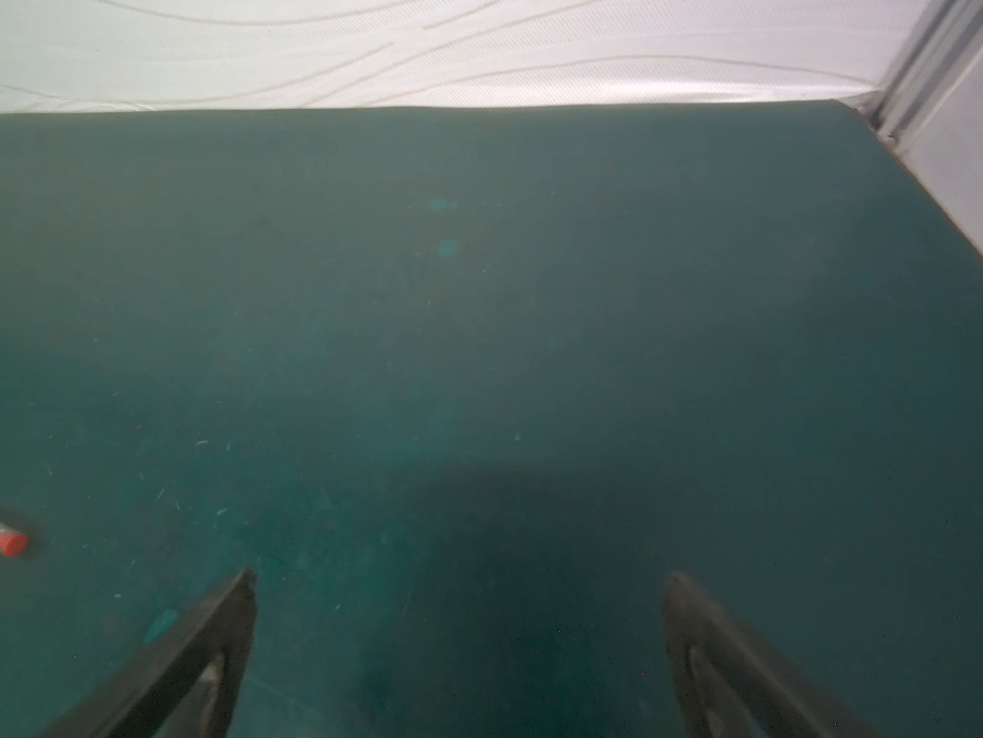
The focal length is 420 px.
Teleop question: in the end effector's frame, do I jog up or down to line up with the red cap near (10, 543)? down
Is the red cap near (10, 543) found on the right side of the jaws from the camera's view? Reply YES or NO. NO
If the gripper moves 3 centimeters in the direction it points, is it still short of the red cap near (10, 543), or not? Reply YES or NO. YES
